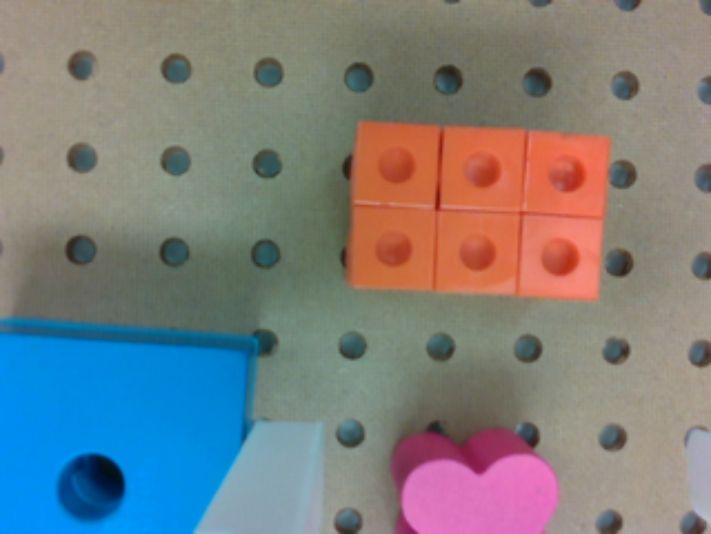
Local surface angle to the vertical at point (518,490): 89 deg
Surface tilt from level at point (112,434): 1 deg
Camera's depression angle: 87 deg
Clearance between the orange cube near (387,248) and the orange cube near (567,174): 2.0 cm
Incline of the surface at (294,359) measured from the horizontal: 0 deg
